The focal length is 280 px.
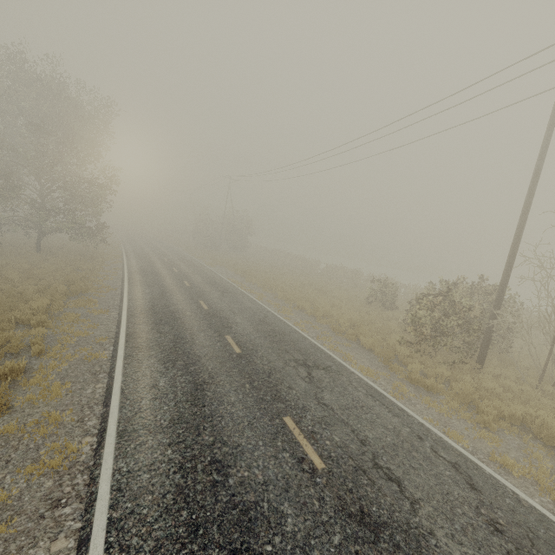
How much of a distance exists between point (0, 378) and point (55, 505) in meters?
4.58

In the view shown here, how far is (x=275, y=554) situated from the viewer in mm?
3799

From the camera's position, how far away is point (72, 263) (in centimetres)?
2052

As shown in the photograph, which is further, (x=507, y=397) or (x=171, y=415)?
(x=507, y=397)

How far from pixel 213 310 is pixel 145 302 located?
349cm

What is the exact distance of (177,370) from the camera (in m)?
8.09

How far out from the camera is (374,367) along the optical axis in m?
10.6

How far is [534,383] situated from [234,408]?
11120 mm

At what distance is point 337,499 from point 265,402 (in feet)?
9.05

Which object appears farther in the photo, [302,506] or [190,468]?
[190,468]

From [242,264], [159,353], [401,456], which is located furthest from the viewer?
[242,264]

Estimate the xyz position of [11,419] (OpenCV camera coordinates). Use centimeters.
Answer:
(-560, 299, 585)

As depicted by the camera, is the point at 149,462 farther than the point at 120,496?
Yes

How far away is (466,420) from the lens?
797cm

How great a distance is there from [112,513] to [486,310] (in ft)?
54.2

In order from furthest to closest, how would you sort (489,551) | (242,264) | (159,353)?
(242,264)
(159,353)
(489,551)

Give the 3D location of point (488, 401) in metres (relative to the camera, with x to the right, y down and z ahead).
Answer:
(6.40, 3.75, 8.41)

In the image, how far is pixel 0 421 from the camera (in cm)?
577

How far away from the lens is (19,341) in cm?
830

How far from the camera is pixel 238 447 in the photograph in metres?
5.55

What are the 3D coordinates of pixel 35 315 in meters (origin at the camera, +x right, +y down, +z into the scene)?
(-9.57, 1.49, 10.95)
